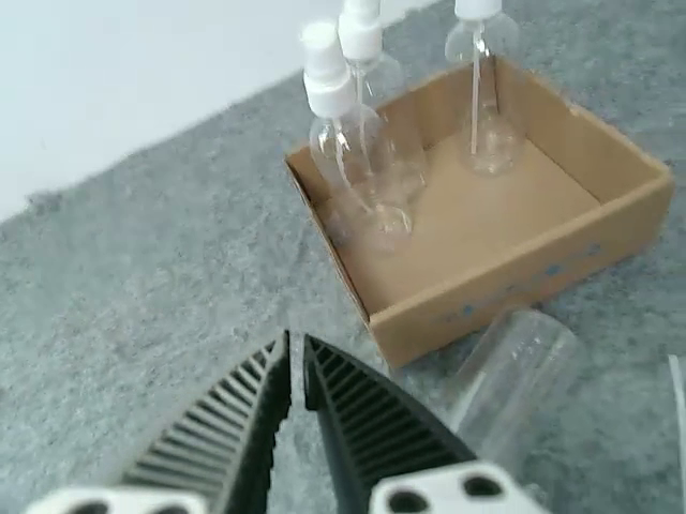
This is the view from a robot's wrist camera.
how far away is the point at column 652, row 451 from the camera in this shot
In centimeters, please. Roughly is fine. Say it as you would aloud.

Twenty-two centimetres.

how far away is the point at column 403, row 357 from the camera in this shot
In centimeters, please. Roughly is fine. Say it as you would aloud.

Twenty-seven centimetres.

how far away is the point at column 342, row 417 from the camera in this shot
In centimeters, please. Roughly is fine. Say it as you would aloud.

Ten centimetres.

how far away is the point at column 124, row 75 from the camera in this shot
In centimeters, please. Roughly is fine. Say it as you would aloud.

Forty-five centimetres.

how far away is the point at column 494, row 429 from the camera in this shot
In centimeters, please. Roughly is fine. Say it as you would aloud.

Twenty-three centimetres.

